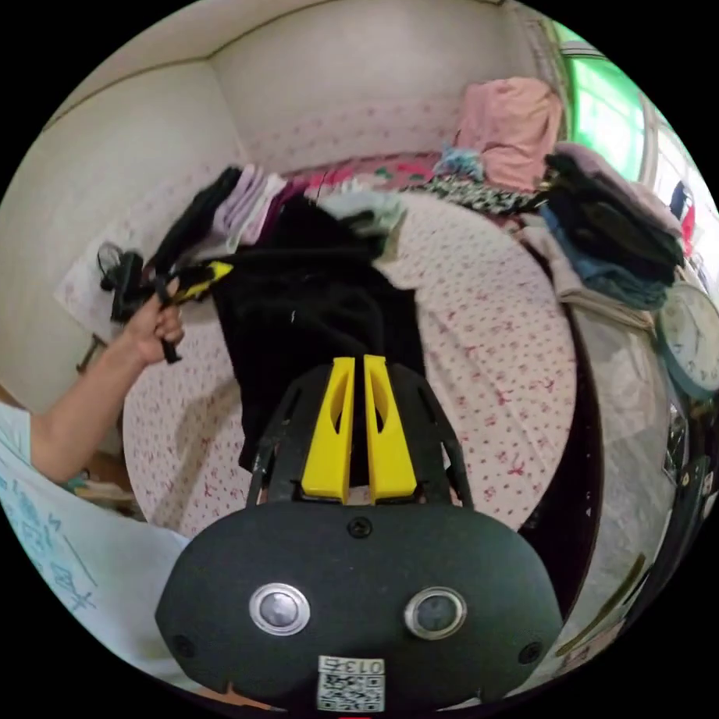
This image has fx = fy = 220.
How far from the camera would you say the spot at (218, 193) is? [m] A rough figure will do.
0.42
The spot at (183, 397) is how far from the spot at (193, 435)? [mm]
114
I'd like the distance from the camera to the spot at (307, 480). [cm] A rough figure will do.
6
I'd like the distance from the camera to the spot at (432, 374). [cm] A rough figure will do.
33
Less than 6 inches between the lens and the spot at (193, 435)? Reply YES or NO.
NO.
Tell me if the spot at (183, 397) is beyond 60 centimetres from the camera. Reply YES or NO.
NO.
